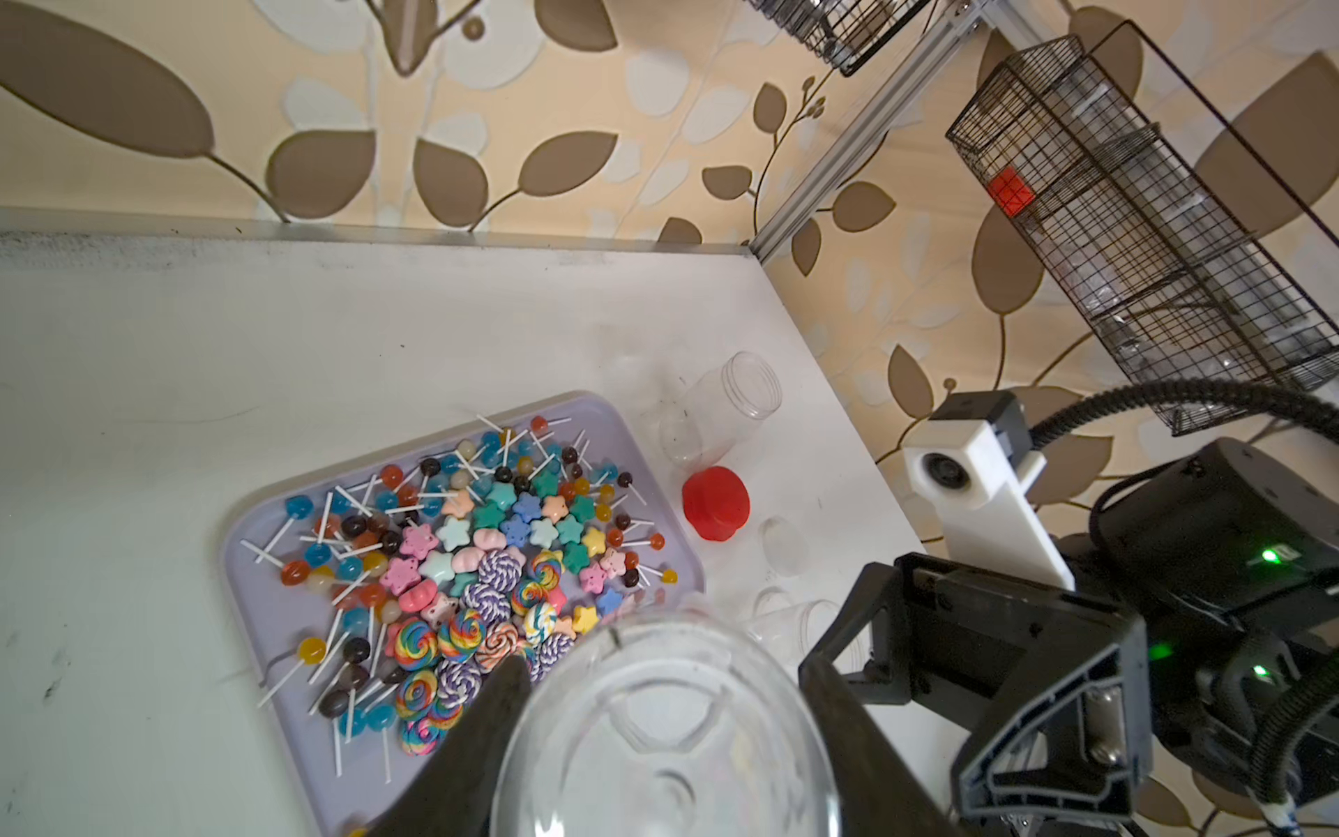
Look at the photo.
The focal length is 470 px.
<question>So which is further, the lilac tray or the red lid?</question>
<answer>The red lid</answer>
<question>Could a parallel gripper set to 4.9 cm close around the red lid?</question>
<answer>No</answer>
<question>How far away does the candies sit from the point where this was shot in cm?</question>
<answer>34.0 cm</answer>
